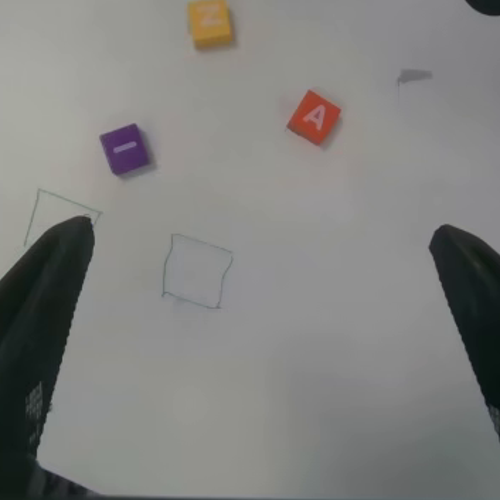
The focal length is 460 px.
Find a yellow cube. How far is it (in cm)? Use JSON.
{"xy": [203, 21], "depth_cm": 34.8}
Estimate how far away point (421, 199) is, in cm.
37.0
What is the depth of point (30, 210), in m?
0.36
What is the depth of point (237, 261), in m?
0.37
